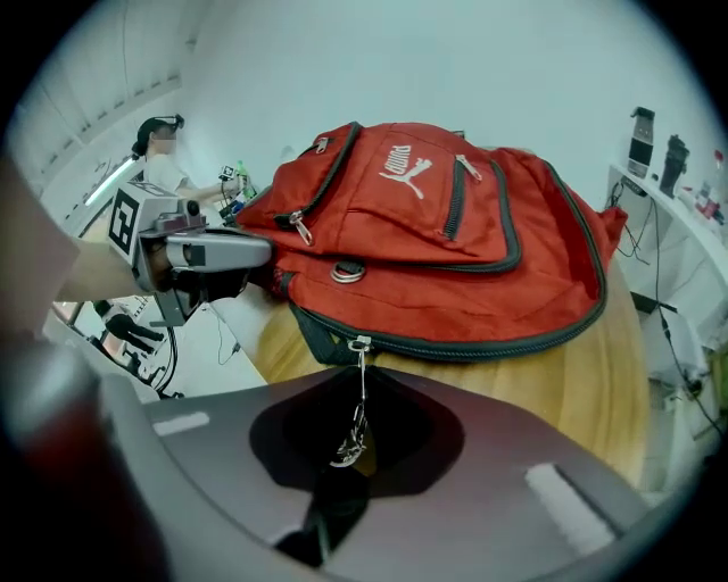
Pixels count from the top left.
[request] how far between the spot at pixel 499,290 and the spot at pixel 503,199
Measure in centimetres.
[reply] About 13.6 cm.
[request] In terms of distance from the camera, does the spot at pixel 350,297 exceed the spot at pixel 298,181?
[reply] Nope.
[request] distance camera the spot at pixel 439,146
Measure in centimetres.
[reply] About 17.4 cm.
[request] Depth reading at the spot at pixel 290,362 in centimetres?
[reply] About 15.0 cm.
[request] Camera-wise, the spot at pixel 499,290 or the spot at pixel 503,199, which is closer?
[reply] The spot at pixel 499,290.
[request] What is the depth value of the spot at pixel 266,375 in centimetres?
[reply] About 15.0 cm.
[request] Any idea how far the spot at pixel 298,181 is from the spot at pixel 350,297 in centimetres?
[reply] About 15.4 cm.
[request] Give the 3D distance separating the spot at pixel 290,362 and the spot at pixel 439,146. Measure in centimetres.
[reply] About 30.6 cm.
